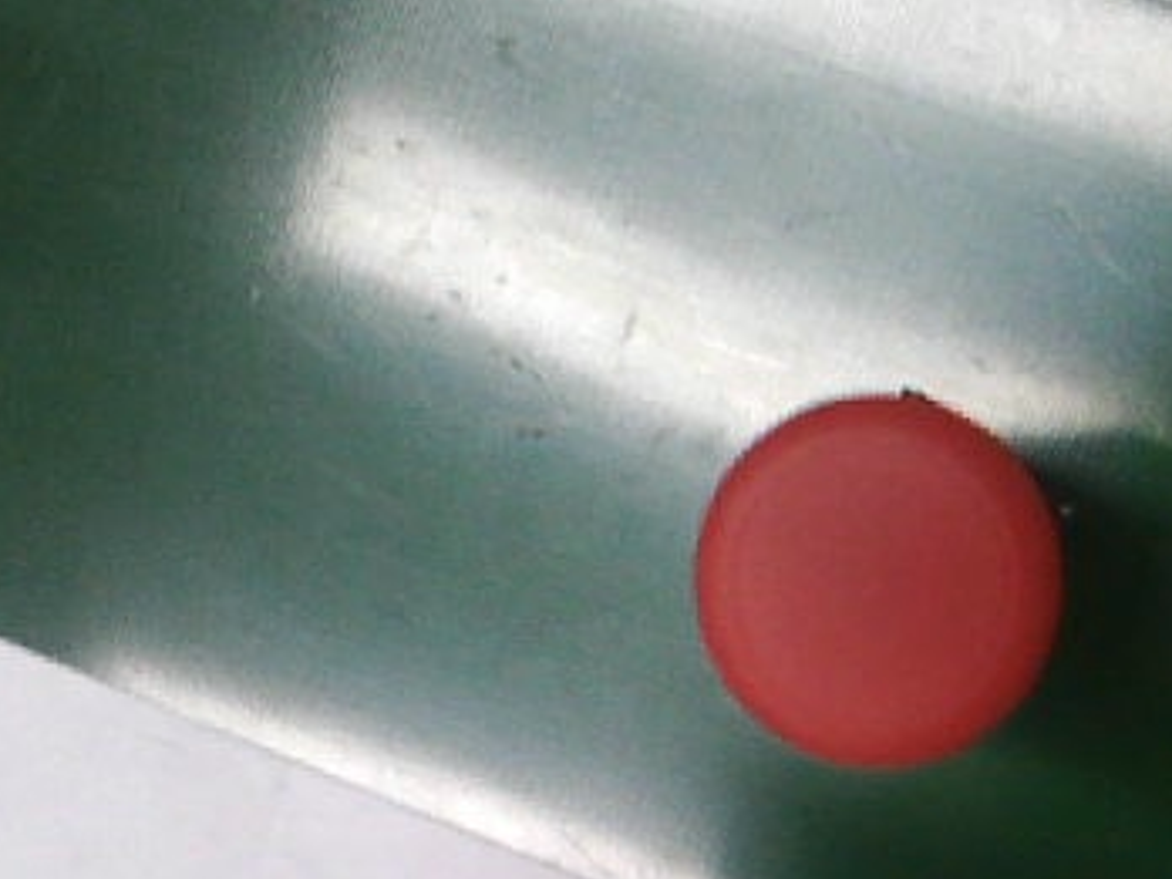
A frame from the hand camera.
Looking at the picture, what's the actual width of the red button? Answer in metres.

0.036

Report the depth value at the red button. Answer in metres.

0.164

